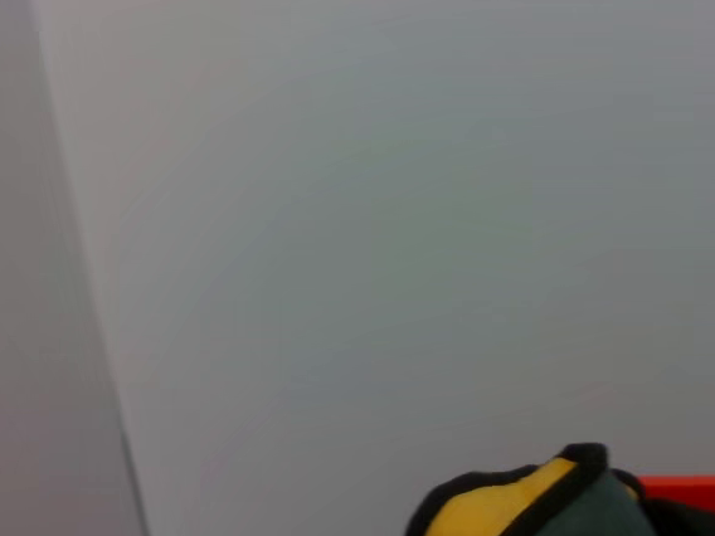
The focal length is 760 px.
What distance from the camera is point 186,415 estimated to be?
17.63 inches

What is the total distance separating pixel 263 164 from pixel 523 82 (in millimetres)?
140

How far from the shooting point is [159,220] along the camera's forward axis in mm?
428

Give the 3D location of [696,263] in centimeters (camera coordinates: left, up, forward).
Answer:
(-17.0, 0.2, 38.7)

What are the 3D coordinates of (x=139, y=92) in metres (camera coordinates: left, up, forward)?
(0.116, 0.093, 0.412)

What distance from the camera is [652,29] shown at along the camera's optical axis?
0.367 m

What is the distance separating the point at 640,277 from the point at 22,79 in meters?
0.336

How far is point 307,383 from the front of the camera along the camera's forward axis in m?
0.432

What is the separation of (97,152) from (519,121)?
226 mm

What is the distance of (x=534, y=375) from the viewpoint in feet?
1.339

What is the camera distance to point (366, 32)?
38.4cm

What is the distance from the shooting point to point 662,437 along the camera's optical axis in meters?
0.400

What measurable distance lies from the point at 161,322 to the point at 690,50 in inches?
12.19

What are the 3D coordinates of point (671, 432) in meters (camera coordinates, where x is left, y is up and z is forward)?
(-0.163, -0.086, 0.399)

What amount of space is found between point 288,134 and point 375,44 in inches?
2.53

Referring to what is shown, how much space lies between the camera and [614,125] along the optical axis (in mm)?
381

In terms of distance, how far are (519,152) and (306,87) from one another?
0.114 meters

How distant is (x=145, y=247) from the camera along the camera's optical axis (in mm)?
432
